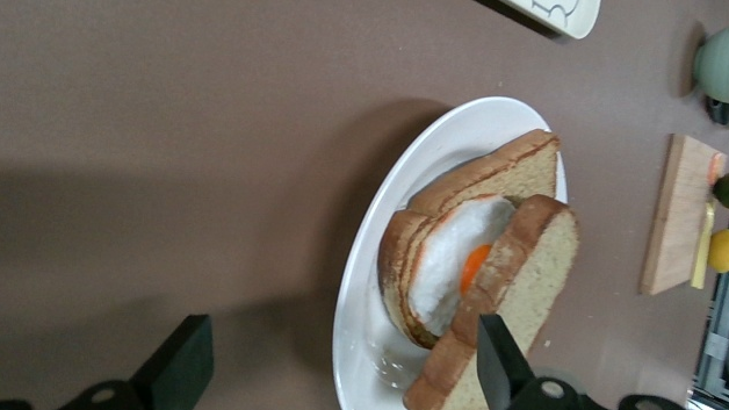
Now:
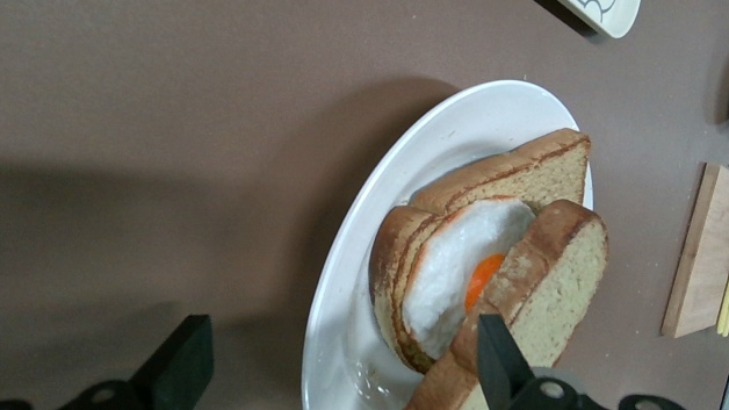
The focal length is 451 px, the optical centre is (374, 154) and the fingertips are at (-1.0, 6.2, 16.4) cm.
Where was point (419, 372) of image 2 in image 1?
[426, 347]
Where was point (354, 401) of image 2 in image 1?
[373, 377]
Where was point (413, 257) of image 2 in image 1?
[414, 254]
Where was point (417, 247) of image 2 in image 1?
[417, 246]
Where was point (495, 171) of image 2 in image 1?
[478, 174]
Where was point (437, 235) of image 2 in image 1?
[432, 234]
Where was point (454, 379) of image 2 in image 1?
[455, 352]
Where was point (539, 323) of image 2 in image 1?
[522, 300]
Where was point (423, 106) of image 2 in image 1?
[415, 122]
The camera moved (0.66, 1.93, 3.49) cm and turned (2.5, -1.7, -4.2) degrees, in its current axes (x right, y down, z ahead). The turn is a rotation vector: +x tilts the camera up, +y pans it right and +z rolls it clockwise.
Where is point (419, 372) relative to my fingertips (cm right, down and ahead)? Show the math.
Match in image 1: (426, 347)
Lens distortion: small
Corrected for the turn = (426, 347) rotated by (-2.5, 1.7, 4.2) degrees = (425, 375)
Shift in x = 425 - 419 = 6 px, too small to triangulate
Depth by eye ~ 22.1 cm
Right of the camera = (x - centre x) * depth / focal length = (419 - 374) * 22.1 / 451 = 2.2 cm
Down from the camera = (y - centre y) * depth / focal length = (372 - 154) * 22.1 / 451 = 10.7 cm
From the fingertips = (right, down, depth) - fingertips = (2.2, 10.7, 22.1) - (-1.0, 6.2, 16.4) = (3.2, 4.5, 5.7) cm
Between the fingers? no
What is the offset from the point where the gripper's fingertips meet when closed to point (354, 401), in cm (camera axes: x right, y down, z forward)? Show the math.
Match in image 1: (373, 377)
Lens distortion: small
Corrected for the turn = (373, 377) rotated by (-2.5, 1.7, 4.2) degrees = (369, 402)
Shift in x = 369 - 354 = 15 px
Pixels from centre = 369 - 374 = -5 px
Depth = (focal length * move right - pixels from centre * move ahead) / shift = (451 * 0.66 - (-5) * 3.49) / 15 = (297.66 - (-17.45)) / 15 = 315.11 / 15 = 21.0 cm
Right of the camera = (x - centre x) * depth / focal length = (354 - 374) * 21.0 / 451 = -0.9 cm
Down from the camera = (y - centre y) * depth / focal length = (401 - 154) * 21.0 / 451 = 11.5 cm
From the fingertips = (right, down, depth) - fingertips = (-0.9, 11.5, 21.0) - (-1.0, 6.2, 16.4) = (0.1, 5.3, 4.6) cm
Between the fingers? no
